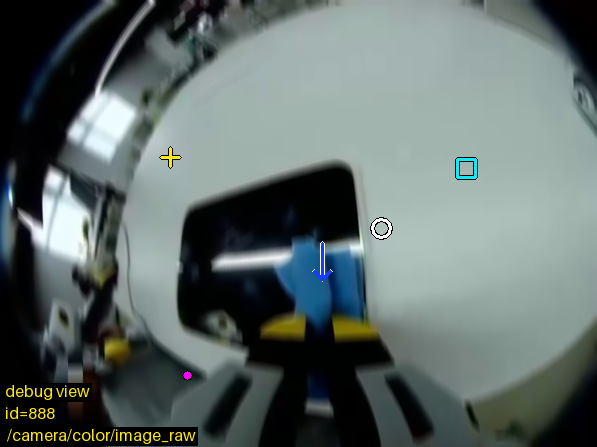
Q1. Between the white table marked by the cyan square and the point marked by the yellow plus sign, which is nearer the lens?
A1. The white table marked by the cyan square.

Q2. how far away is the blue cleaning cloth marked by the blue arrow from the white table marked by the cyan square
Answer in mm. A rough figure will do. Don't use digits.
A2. One hundred forty-three millimetres.

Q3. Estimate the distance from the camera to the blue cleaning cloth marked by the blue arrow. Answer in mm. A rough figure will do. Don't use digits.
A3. One hundred ten millimetres.

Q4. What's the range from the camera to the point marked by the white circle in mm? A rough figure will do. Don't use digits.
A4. One hundred thirty-five millimetres.

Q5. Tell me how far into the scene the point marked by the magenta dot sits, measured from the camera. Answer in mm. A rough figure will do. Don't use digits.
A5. One hundred seventy-two millimetres.

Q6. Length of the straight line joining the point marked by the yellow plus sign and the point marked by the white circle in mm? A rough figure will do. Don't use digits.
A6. Four hundred seventy-five millimetres.

